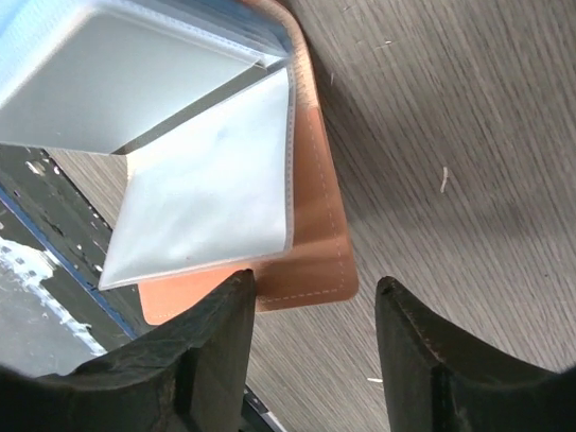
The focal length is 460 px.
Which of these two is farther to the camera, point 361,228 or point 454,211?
point 361,228

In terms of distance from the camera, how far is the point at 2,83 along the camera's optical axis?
117 mm

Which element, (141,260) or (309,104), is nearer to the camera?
(309,104)

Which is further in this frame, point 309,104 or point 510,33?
point 309,104

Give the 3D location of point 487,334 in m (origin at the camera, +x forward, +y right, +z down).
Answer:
(0.178, 0.080, 0.048)

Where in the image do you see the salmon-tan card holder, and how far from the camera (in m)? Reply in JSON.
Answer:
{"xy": [313, 231], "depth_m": 0.136}

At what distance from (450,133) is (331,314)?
0.11m

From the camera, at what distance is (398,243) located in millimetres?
171

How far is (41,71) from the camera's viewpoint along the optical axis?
113mm

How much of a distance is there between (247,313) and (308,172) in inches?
1.81

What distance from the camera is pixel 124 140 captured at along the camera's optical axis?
16.6 cm

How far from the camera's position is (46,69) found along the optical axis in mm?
112

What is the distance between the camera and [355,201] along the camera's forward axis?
16.9cm

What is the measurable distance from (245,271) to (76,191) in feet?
0.46

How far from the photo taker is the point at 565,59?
0.11m

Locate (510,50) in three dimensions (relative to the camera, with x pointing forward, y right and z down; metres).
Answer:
(0.118, 0.059, -0.044)

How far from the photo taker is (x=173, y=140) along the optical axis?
0.547 ft

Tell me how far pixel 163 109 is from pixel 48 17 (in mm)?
49
